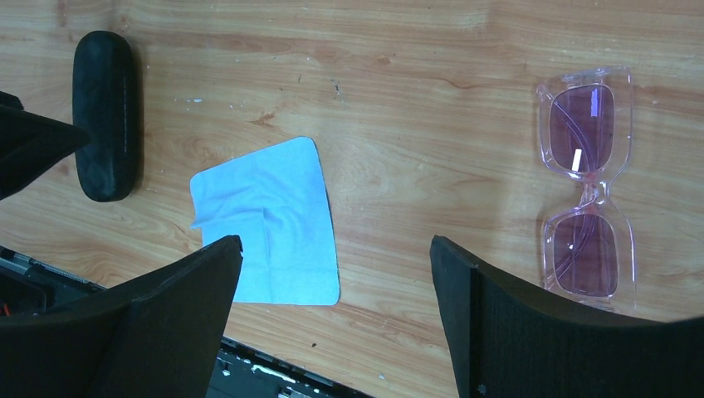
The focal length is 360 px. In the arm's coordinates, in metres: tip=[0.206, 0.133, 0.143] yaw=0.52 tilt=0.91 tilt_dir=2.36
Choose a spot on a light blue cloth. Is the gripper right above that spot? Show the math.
Light blue cloth: at (260, 195)
Going straight down, the gripper lands at: (397, 221)
Gap right in the image ≈ -0.119 m
Gap up in the image ≈ 0.020 m
Image right, in the arm's axes = (cos(yaw), sin(yaw)) = (cos(0.52), sin(0.52)) = (0.868, 0.497)
Image up, in the arm's axes = (-sin(yaw), cos(yaw)) = (-0.497, 0.868)
Move = gap right · image right + gap up · image up = -0.119 · (0.868, 0.497) + 0.020 · (-0.497, 0.868) = (-0.113, -0.042) m
Target = tip + move = (0.206, 0.133) + (-0.113, -0.042) = (0.093, 0.091) m
Length of the move = √((-0.113)² + (-0.042)²) = 0.121 m
Lined up (within 0.02 m)? 0.121 ≥ 0.02, so no
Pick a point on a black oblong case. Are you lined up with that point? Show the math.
Black oblong case: at (106, 82)
Going straight down, the gripper lands at: (397, 221)
Gap right in the image ≈ -0.267 m
Gap up in the image ≈ 0.125 m
Image right, in the arm's axes = (cos(yaw), sin(yaw)) = (cos(0.52), sin(0.52)) = (0.868, 0.497)
Image up, in the arm's axes = (-sin(yaw), cos(yaw)) = (-0.497, 0.868)
Move = gap right · image right + gap up · image up = -0.267 · (0.868, 0.497) + 0.125 · (-0.497, 0.868) = (-0.294, -0.024) m
Target = tip + move = (0.206, 0.133) + (-0.294, -0.024) = (-0.088, 0.109) m
Length of the move = √((-0.294)² + (-0.024)²) = 0.295 m
Lined up (within 0.02 m)? 0.295 ≥ 0.02, so no
